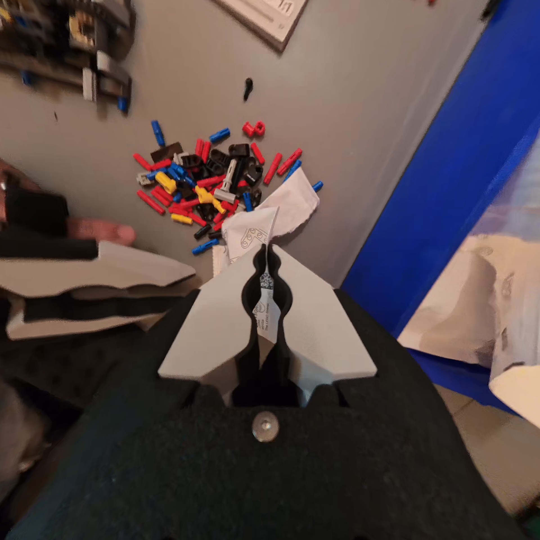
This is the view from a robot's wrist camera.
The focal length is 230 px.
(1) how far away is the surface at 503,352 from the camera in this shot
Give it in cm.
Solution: It's about 12.3 centimetres away.
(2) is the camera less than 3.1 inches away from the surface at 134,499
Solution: Yep
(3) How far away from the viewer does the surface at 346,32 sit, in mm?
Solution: Roughly 155 millimetres.
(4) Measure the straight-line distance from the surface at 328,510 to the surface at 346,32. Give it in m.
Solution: About 0.238 metres apart.
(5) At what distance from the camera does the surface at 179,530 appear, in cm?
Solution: It's roughly 3.7 centimetres from the lens.
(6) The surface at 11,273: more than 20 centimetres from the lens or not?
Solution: Nope
